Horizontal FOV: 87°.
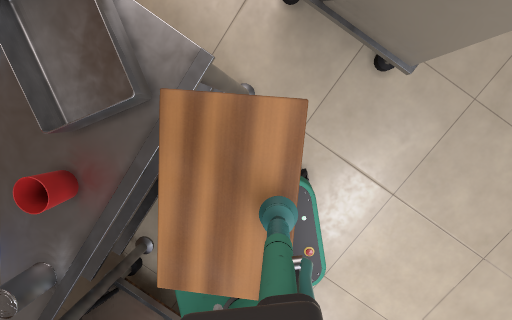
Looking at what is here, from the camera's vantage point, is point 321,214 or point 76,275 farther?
point 321,214

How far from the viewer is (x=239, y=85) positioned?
105.2cm

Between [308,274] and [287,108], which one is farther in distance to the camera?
[287,108]

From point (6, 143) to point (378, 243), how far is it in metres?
1.591

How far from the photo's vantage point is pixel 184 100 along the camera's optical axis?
21.7 centimetres

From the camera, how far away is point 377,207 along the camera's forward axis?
1451 mm

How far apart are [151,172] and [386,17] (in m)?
1.002

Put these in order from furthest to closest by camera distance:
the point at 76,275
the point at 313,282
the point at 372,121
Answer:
the point at 372,121 > the point at 313,282 > the point at 76,275

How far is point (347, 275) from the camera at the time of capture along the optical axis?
1.532 m

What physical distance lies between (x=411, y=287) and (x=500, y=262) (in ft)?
1.551

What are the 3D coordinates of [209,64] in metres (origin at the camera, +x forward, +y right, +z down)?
(0.513, -0.088, -0.181)

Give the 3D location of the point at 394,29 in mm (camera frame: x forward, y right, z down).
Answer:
(910, 467, -440)

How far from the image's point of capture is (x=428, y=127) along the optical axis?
136.0cm

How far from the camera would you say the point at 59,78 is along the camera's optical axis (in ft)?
1.801

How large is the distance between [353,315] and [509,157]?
1176 mm

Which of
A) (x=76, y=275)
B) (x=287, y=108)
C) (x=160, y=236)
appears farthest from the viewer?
(x=76, y=275)

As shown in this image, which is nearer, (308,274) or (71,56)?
(308,274)

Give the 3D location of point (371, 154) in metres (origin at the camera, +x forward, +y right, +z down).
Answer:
(1.406, 0.602, -0.029)

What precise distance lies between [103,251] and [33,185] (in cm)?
71.4

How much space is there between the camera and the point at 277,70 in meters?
1.376

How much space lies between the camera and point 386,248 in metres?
1.485

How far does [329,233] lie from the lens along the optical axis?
4.918 feet

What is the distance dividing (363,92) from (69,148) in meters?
1.262
